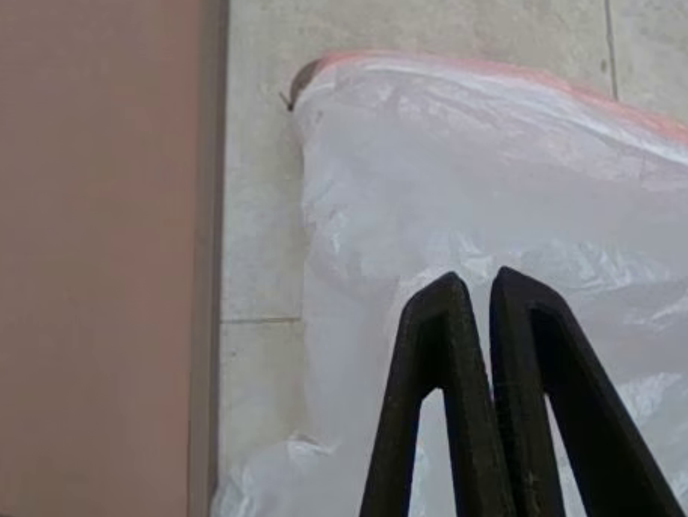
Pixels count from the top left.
3D distance between the spot at pixel (139, 223) and the spot at pixel (166, 77): 4.6 inches.
the spot at pixel (139, 223) depth from viewpoint: 21.6 inches.
spatial distance the spot at pixel (529, 186) to the spot at pixel (333, 478): 8.5 inches.
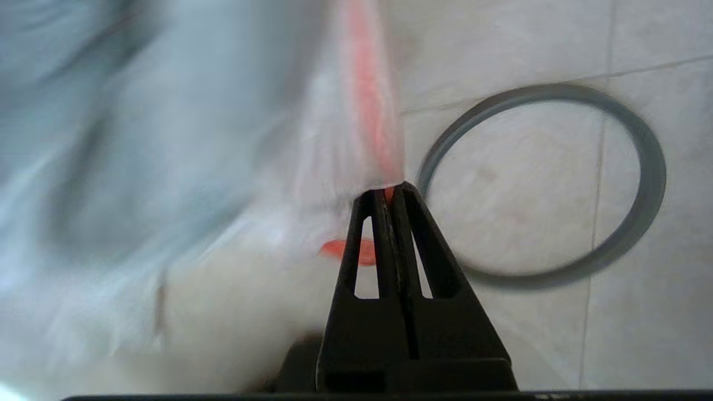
3D distance between the spot at pixel (654, 146) and the spot at pixel (675, 265): 6.8 inches.
the spot at pixel (675, 265) depth from viewpoint: 16.7 inches.
spatial distance the spot at pixel (638, 267) to the spot at pixel (535, 174): 7.4 inches.
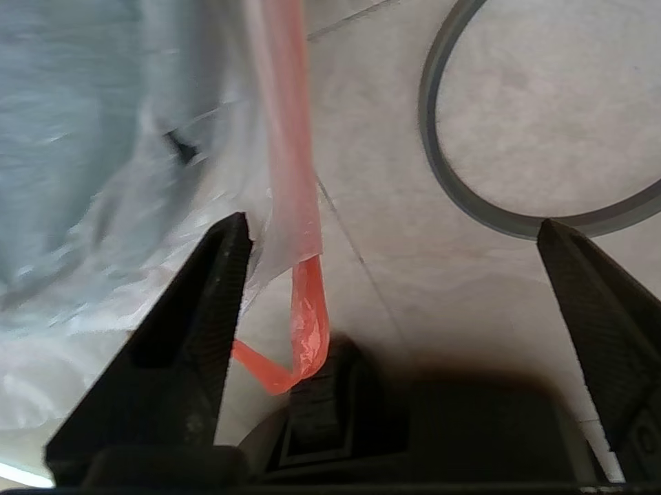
3D distance between the spot at pixel (13, 379) and the spot at pixel (504, 458): 22.1 inches.
the spot at pixel (504, 458) depth from viewpoint: 17.1 inches.
spatial distance the spot at pixel (615, 115) to the spot at pixel (563, 128): 1.6 inches.
